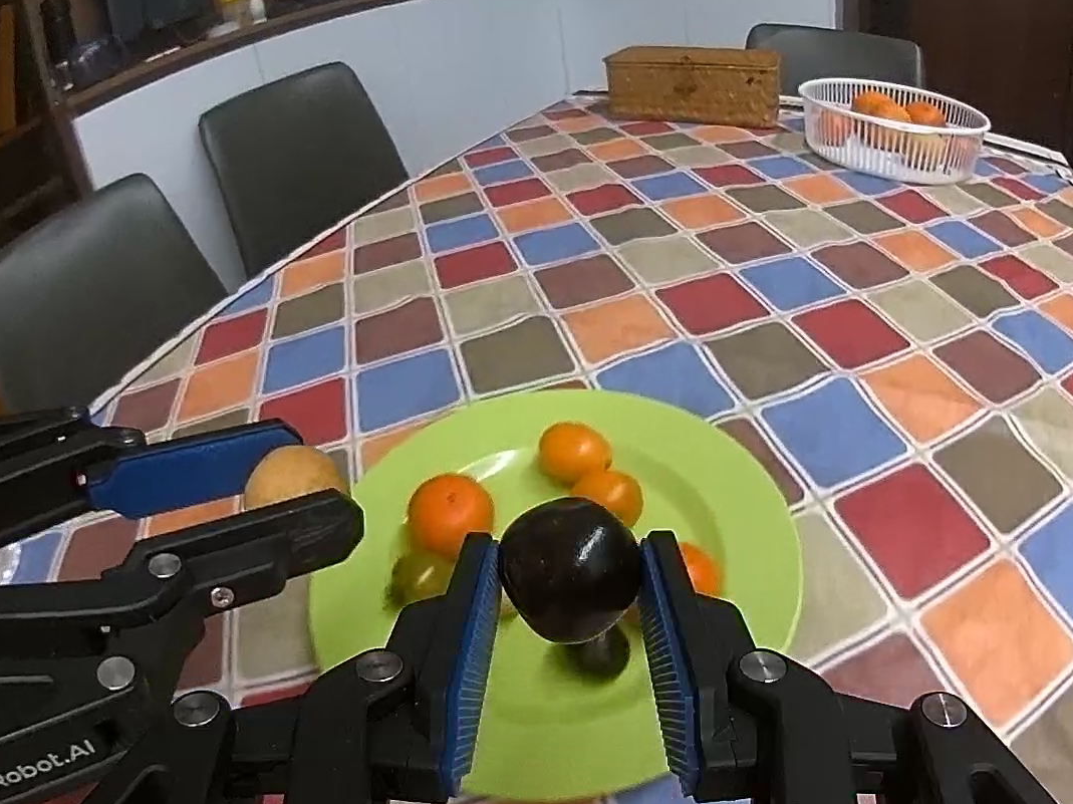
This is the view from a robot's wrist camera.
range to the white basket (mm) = 591
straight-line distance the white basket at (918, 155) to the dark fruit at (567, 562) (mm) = 689
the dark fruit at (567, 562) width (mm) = 27
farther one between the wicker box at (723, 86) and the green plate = wicker box
